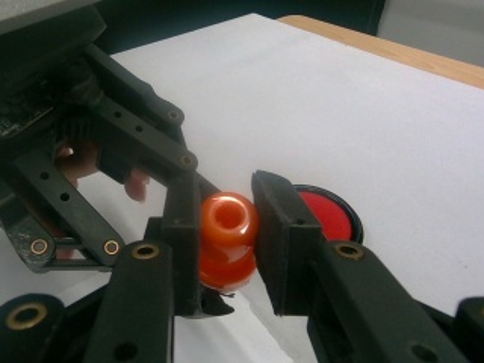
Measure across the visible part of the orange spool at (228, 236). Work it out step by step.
Real size ≈ 2.9 cm
Opposite edges: (227, 291), (230, 193)
Size in pixels = √((230 − 227)² + (291 − 193)²) = 98 px
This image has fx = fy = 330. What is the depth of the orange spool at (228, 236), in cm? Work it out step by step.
Distance = focal length × real size / size in pixels = 330 × 2.9 / 98 = 9.8 cm
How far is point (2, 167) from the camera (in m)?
0.108
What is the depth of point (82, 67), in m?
0.124
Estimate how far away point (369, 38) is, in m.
0.485
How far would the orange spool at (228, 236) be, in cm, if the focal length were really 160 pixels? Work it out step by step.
Distance = focal length × real size / size in pixels = 160 × 2.9 / 98 = 4.7 cm
